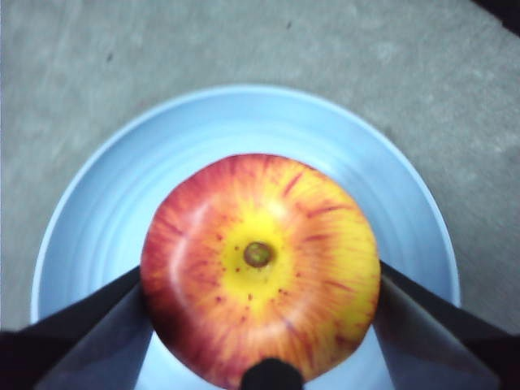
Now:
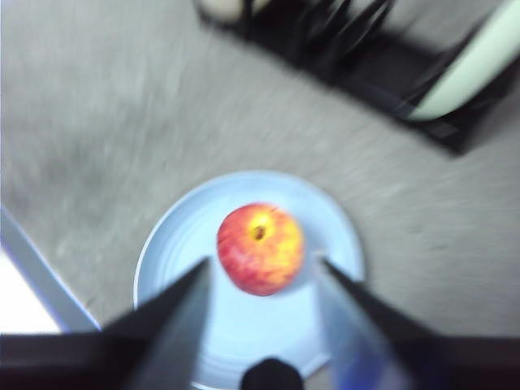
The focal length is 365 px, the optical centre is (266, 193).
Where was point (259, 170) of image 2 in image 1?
[273, 84]
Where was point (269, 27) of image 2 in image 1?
out of view
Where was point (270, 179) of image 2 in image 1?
[292, 102]
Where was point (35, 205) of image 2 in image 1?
out of view
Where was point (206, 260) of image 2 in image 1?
on the gripper
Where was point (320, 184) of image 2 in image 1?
[377, 121]
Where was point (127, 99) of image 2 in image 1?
out of view
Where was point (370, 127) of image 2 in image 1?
[470, 27]
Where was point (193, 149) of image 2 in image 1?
[162, 33]
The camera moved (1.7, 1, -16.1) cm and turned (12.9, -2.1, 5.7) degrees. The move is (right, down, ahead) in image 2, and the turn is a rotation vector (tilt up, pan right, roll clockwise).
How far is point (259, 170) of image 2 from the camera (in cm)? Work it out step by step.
In image 1: (273, 84)
Lens distortion: small
Without the rotation = (273, 84) rotated by (-12.9, 2.1, -5.7) degrees = (279, 168)
Disparity in x = 279 − 259 = 20 px
Pixels from centre = 279 − 266 = 13 px
Depth = (focal length × move right − pixels from centre × move ahead) ÷ disparity = (365 × 1.7 − 13 × (-16.1)) ÷ 20 = (620.5 − (-209.3)) ÷ 20 = 829.8 ÷ 20 = 41.5 cm
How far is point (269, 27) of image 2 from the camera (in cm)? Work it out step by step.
In image 1: out of view, so can't triangulate
Estimated depth ≈ 47.7 cm
